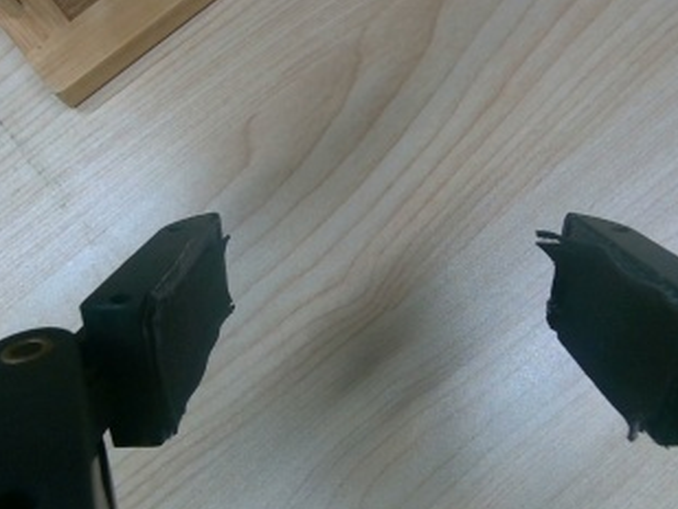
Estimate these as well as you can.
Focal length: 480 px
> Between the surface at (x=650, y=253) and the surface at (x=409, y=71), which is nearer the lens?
The surface at (x=650, y=253)
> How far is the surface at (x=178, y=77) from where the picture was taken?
Roughly 0.179 meters
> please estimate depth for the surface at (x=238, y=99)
Roughly 0.176 meters
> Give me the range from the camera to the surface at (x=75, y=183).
Roughly 0.175 meters
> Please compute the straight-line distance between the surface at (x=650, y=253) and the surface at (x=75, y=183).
Roughly 0.179 meters
